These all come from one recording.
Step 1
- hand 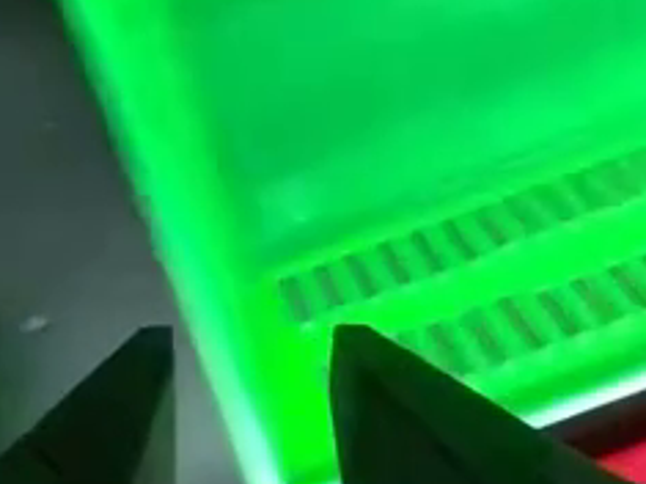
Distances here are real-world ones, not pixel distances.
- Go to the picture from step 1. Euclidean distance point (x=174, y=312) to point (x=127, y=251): 1.9 cm
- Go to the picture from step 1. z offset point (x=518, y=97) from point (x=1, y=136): 3.6 cm
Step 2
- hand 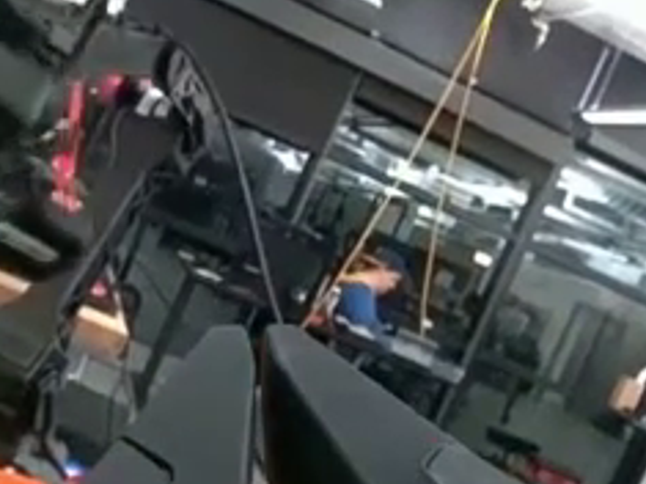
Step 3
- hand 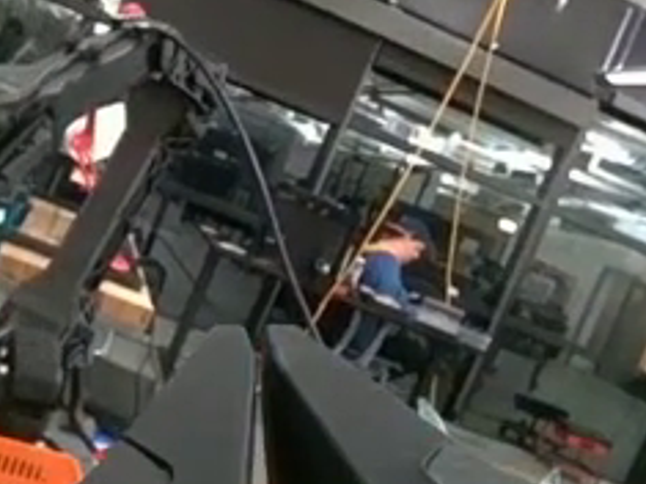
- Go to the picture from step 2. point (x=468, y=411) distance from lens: 439.5 cm
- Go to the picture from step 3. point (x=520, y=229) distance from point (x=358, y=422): 442.8 cm
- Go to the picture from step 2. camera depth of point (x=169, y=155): 77.9 cm
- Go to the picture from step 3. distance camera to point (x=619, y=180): 449.6 cm
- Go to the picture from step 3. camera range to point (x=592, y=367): 448.3 cm
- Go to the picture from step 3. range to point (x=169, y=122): 75.8 cm
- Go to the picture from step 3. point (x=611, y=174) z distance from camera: 448.6 cm
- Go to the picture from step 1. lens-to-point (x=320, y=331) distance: 18.8 cm
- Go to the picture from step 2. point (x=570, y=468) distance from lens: 446.8 cm
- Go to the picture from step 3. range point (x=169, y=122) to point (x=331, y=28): 354.4 cm
